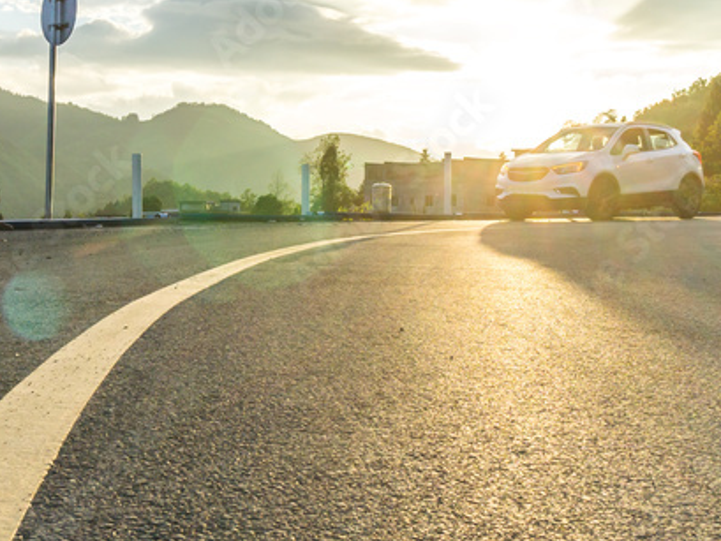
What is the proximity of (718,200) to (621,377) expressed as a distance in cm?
7792

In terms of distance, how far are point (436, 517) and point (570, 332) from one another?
277 centimetres

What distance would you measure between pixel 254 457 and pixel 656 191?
17.5m

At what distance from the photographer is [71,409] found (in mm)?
2747

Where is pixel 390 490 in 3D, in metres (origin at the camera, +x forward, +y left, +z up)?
(2.21, -0.06, -0.48)

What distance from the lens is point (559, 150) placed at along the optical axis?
1816 centimetres

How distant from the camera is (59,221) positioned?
13608 millimetres

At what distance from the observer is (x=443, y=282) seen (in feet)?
21.5

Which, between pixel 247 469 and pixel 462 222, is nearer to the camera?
pixel 247 469

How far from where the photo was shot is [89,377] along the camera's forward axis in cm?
318

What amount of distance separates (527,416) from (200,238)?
8.27 meters

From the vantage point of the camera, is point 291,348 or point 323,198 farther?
point 323,198

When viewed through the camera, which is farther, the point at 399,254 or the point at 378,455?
the point at 399,254

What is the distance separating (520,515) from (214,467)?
0.69m

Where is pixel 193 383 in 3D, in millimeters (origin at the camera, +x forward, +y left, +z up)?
(3215, 554, -373)

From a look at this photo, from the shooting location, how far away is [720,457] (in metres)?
2.71

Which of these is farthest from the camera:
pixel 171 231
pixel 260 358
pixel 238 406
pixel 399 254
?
pixel 171 231

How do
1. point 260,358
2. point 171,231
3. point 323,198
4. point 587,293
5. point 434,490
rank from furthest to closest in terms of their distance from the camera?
1. point 323,198
2. point 171,231
3. point 587,293
4. point 260,358
5. point 434,490

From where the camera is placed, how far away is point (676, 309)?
5.73m

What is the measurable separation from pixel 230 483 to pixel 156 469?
19 cm

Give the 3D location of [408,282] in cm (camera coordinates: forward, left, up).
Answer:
(644, -28, -8)

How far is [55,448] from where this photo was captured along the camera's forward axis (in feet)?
7.74

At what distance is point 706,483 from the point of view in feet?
8.06
